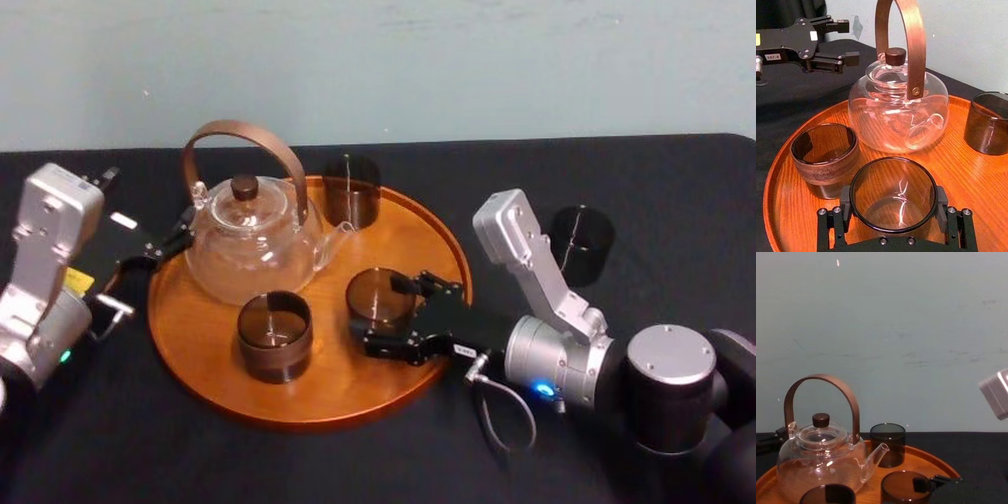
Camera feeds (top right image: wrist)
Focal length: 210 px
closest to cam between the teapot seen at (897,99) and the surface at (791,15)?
Of the teapot seen at (897,99) and the surface at (791,15), the one in front from the camera's view is the teapot seen at (897,99).

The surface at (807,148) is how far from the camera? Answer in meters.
The surface at (807,148) lies at roughly 0.257 m from the camera.

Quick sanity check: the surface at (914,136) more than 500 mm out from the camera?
No.

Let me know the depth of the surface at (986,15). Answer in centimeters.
From the lens, the surface at (986,15) is about 37.5 cm away.

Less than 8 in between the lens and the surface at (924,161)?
No.

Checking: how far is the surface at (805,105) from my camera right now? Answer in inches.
The camera sees the surface at (805,105) at a depth of 16.7 in.

